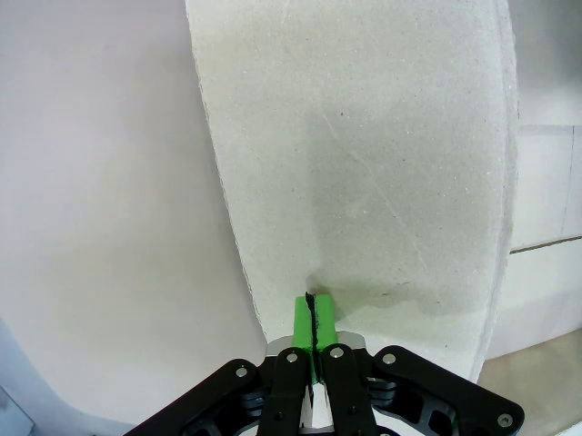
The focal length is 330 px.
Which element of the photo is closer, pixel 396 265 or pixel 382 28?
pixel 382 28

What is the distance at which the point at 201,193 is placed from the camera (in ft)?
0.678

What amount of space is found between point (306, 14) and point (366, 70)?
30 mm

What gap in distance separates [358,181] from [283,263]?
53 mm

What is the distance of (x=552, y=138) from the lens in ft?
0.560

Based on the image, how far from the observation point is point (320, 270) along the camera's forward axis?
0.485 ft

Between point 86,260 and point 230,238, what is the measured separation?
0.131 m

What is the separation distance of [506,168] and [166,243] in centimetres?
21.1

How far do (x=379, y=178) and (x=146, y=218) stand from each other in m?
0.165

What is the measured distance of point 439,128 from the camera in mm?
109

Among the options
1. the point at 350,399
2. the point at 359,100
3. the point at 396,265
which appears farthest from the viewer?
the point at 396,265

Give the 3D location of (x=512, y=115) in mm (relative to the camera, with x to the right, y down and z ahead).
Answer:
(84, -40, 99)

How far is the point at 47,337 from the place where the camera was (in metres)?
0.291

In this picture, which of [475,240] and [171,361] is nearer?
[475,240]

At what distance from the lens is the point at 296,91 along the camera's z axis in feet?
0.386

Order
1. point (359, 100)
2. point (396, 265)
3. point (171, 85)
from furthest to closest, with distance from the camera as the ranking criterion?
point (171, 85)
point (396, 265)
point (359, 100)

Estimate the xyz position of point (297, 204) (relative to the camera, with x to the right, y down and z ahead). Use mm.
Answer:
(4, -7, 137)

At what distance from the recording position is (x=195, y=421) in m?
0.078

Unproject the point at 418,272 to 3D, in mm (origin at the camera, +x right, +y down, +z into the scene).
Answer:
(57, 22, 135)

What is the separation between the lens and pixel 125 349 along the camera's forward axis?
0.279 meters

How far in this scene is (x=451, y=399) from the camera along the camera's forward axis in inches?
2.96

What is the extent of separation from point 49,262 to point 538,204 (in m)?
0.407

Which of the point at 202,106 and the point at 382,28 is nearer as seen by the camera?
the point at 382,28
